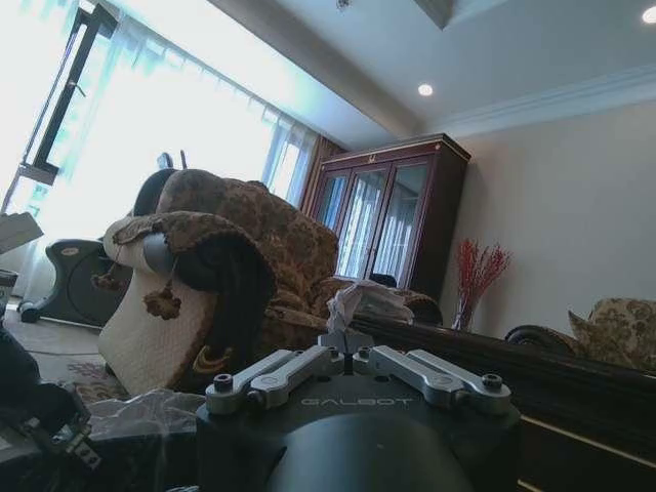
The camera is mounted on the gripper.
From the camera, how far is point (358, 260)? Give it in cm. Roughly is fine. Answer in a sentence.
The range from the camera to point (358, 260) is 356 cm.
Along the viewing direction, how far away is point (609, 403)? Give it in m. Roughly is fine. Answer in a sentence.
The distance from the camera to point (609, 403) is 0.53 m.
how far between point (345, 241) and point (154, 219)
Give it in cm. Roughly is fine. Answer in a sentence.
Point (345, 241) and point (154, 219) sit about 268 cm from each other.
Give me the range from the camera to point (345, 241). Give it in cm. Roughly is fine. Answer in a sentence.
Point (345, 241) appears at a camera distance of 376 cm.
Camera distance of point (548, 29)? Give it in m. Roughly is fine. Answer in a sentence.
From the viewpoint of this photo, point (548, 29) is 2.47 m away.
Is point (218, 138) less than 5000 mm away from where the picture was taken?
yes
